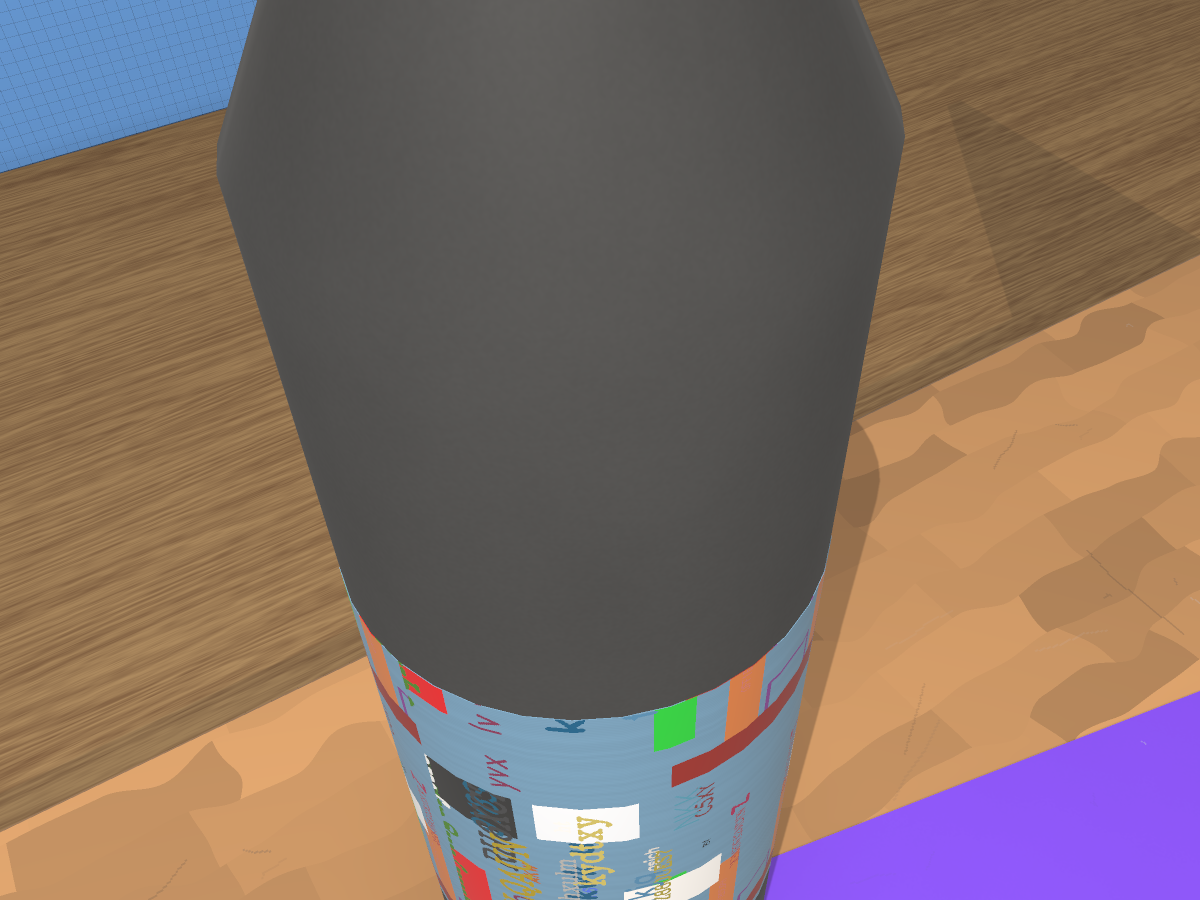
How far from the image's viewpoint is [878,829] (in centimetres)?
31.8

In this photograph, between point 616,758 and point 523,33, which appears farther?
point 616,758

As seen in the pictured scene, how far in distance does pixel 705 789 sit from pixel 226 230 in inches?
70.02

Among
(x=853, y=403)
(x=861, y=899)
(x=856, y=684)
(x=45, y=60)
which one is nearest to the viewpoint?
(x=853, y=403)

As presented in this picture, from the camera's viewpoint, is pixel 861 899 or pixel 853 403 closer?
pixel 853 403

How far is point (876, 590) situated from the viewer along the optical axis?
378mm

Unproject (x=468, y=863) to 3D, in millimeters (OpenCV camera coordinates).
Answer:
(-27, 84, 225)

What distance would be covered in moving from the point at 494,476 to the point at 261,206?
4.0 centimetres

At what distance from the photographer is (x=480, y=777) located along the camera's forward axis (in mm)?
191

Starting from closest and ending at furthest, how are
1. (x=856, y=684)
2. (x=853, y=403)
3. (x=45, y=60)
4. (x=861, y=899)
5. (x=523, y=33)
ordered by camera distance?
(x=523, y=33) → (x=853, y=403) → (x=861, y=899) → (x=856, y=684) → (x=45, y=60)

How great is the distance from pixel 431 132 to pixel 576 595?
0.06 m

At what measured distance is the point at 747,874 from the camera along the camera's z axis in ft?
0.80

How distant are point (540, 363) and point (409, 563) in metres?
0.05

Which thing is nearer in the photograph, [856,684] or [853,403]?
[853,403]

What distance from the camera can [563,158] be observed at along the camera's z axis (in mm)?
110

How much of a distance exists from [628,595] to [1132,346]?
38.5cm

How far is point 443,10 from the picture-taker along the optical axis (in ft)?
0.35

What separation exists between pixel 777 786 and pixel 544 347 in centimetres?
14.3

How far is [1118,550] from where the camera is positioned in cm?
38.7

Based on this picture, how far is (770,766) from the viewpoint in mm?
214

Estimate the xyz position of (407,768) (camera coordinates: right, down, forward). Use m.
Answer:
(-0.038, 0.063, 0.221)

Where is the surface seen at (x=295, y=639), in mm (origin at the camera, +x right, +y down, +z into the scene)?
(-340, 211, 1244)

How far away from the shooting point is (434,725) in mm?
186
